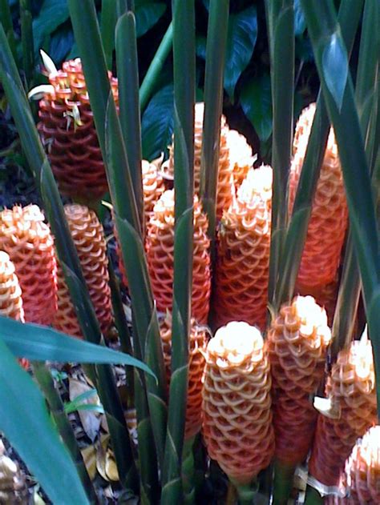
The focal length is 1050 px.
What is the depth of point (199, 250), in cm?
122.0
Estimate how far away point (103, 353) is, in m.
0.834
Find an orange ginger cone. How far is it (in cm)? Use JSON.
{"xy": [321, 210], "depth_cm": 121.0}
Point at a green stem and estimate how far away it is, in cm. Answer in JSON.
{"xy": [131, 102], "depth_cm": 115.0}
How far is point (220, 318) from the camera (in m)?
1.325
